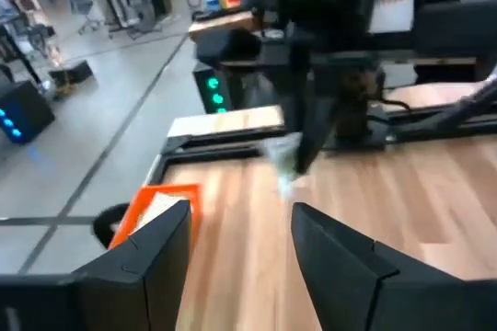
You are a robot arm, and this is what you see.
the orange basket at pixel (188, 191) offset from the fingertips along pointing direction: 13 inches.
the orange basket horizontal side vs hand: Left.
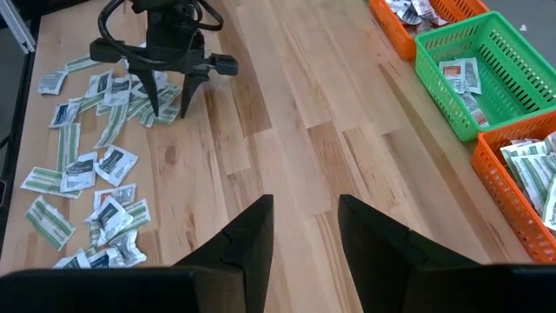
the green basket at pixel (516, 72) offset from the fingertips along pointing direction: 11 inches.
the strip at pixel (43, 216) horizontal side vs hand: Left.
